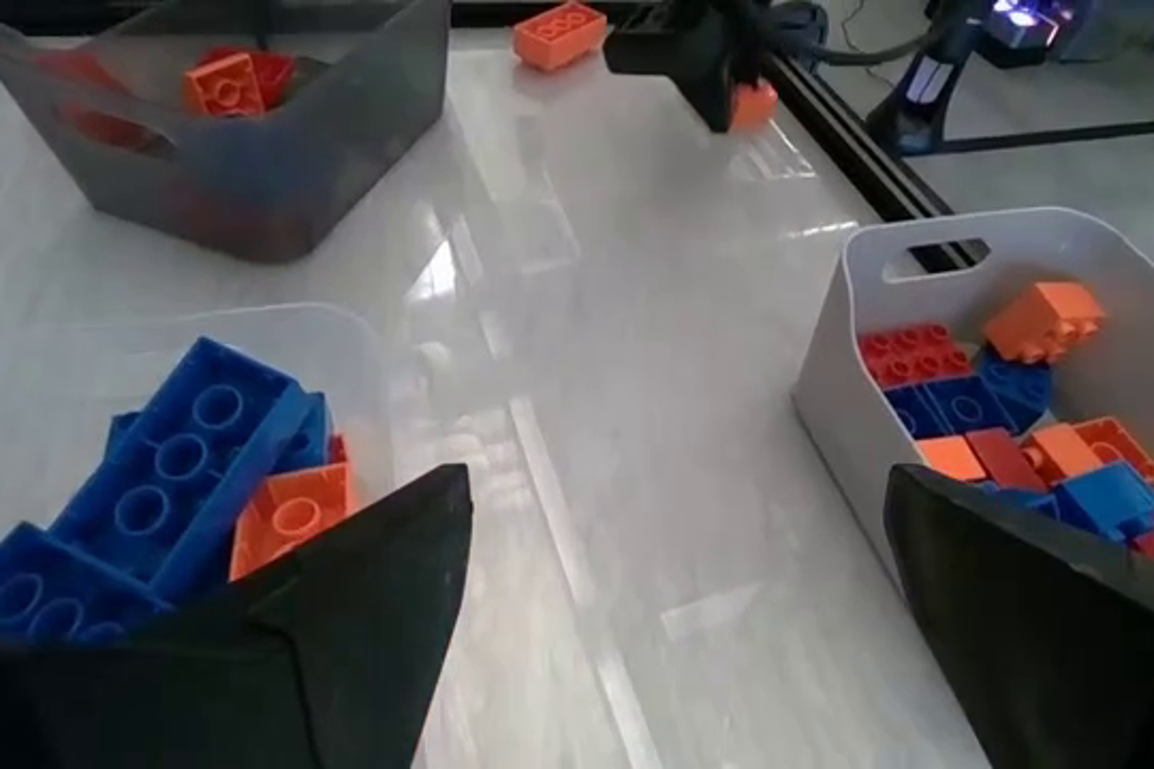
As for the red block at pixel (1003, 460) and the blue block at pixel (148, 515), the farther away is the red block.
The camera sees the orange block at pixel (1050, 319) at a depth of 29.3 cm.
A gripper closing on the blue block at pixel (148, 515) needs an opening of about 3.8 cm.
